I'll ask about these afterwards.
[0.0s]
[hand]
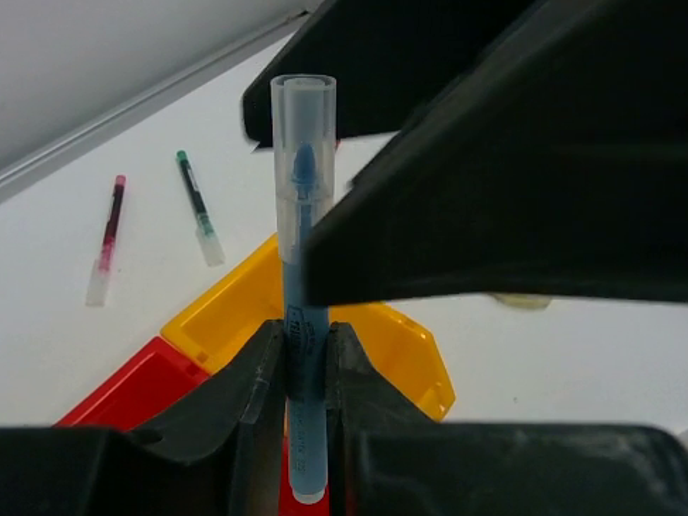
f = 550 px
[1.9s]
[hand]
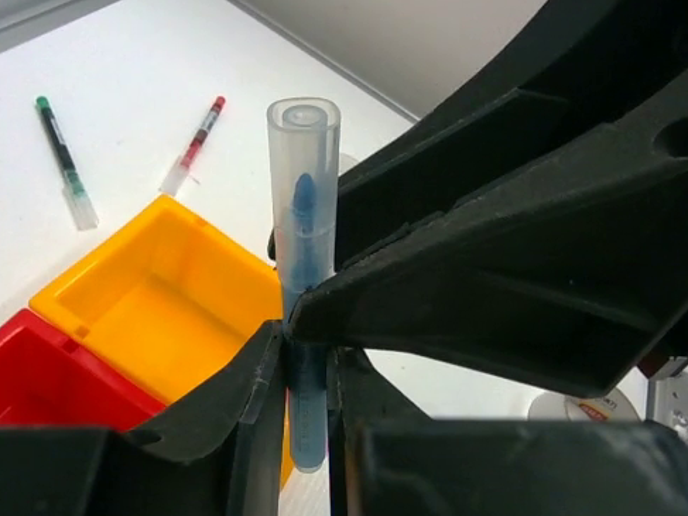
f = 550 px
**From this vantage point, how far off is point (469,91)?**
132 mm.

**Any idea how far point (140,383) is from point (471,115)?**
239 mm.

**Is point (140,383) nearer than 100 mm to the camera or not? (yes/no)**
No.

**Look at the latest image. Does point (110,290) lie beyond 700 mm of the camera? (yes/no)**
No.

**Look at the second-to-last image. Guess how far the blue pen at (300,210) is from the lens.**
110 mm.

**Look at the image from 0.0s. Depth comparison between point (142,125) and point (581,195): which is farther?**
Point (142,125).

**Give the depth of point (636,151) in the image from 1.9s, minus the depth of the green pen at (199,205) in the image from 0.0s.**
-417 mm.

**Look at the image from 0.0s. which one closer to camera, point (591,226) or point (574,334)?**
Point (591,226).

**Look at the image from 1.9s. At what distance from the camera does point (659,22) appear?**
122 mm.

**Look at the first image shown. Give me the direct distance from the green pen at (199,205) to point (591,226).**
467 mm.

